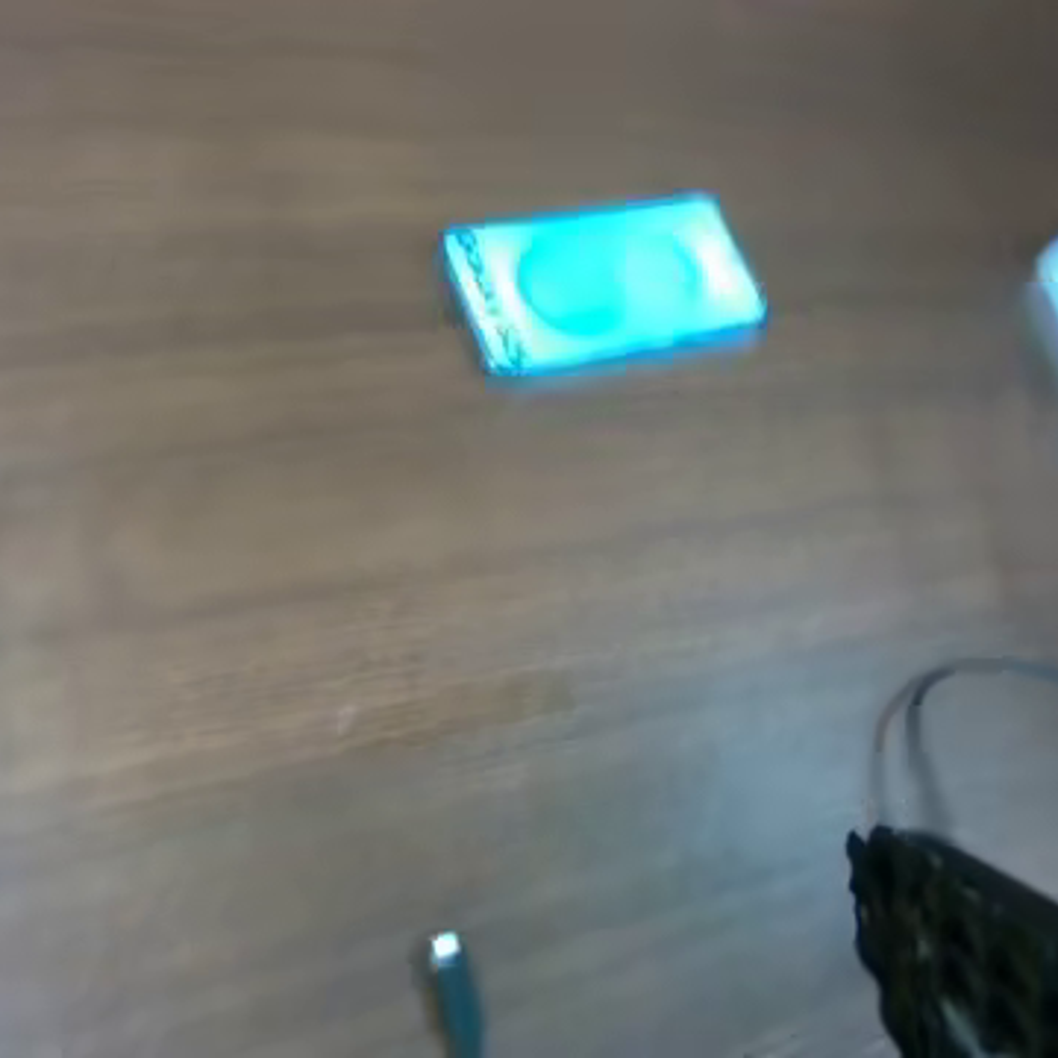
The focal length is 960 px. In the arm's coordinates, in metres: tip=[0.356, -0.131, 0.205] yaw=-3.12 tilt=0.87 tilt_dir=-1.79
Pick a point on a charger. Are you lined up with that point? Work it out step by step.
Charger: at (448, 962)
Where the gripper would land, going straight down: (230, 896)
Error right in the image ≈ 0.069 m
Error up in the image ≈ -0.018 m
Image right, in the arm's axes = (cos(yaw), sin(yaw)) = (cos(-3.12), sin(-3.12)) = (-1.000, -0.022)
Image up, in the arm's axes = (-sin(yaw), cos(yaw)) = (0.022, -1.000)
Move = error right × image right + error up × image up = 0.069 × (-1.000, -0.022) + (-0.018) × (0.022, -1.000) = (-0.069, 0.016) m
New position = tip + move = (0.356, -0.131) + (-0.069, 0.016) = (0.287, -0.115) m
Distance to move = √((-0.069)² + 0.016²) = 0.071 m
Lined up (within 0.02 m)? 0.071 ≥ 0.02, so no
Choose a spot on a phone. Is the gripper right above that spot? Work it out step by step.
Phone: at (606, 286)
Where the gripper would land, going straight down: (230, 896)
Error right in the image ≈ 0.133 m
Error up in the image ≈ 0.244 m
Image right, in the arm's axes = (cos(yaw), sin(yaw)) = (cos(-3.12), sin(-3.12)) = (-1.000, -0.022)
Image up, in the arm's axes = (-sin(yaw), cos(yaw)) = (0.022, -1.000)
Move = error right × image right + error up × image up = 0.133 × (-1.000, -0.022) + 0.244 × (0.022, -1.000) = (-0.128, -0.247) m
New position = tip + move = (0.356, -0.131) + (-0.128, -0.247) = (0.228, -0.378) m
Distance to move = √((-0.128)² + (-0.247)²) = 0.278 m
Lined up (within 0.02 m)? 0.278 ≥ 0.02, so no
